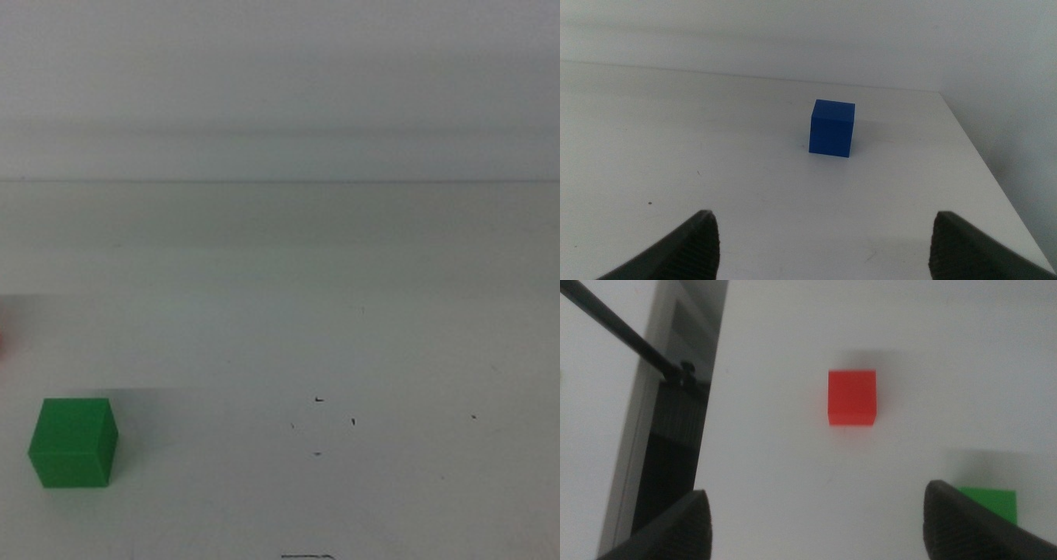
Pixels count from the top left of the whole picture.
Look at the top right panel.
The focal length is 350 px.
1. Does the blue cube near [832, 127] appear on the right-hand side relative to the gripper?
yes
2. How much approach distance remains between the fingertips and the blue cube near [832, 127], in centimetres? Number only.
30.0
